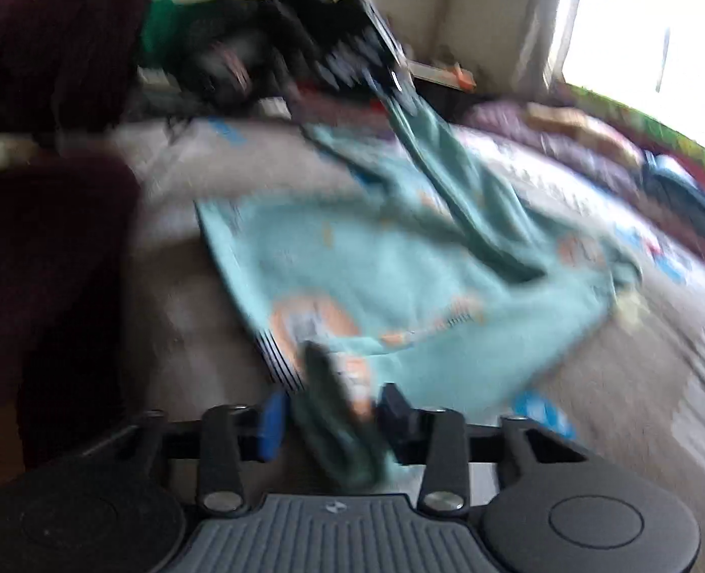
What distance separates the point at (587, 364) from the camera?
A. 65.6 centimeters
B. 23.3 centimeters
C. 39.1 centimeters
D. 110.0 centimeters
B. 23.3 centimeters
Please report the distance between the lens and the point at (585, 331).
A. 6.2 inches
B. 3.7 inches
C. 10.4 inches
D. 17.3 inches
C. 10.4 inches
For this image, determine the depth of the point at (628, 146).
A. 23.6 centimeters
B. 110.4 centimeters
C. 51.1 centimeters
B. 110.4 centimeters
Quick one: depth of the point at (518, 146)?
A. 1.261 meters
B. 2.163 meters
A. 1.261 meters
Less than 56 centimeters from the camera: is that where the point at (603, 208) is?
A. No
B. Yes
A. No
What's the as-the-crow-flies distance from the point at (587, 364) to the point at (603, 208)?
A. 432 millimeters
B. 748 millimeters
B. 748 millimeters
